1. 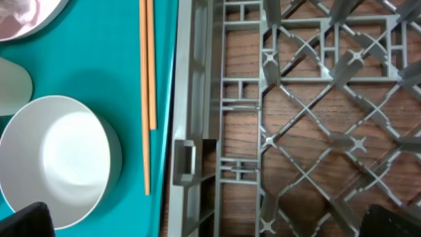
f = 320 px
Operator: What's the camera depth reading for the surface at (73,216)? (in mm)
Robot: 295 mm
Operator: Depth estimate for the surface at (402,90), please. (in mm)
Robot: 268 mm
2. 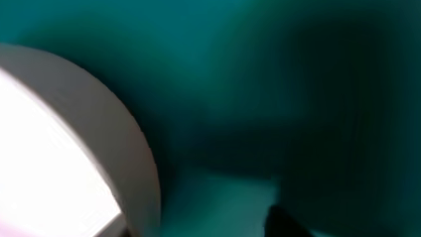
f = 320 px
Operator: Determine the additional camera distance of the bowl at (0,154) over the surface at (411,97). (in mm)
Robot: 37 mm
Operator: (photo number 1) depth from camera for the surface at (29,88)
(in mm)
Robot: 347 mm
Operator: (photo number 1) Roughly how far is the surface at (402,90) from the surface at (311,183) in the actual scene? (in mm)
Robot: 108 mm
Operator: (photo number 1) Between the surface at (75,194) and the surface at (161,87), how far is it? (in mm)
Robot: 139 mm
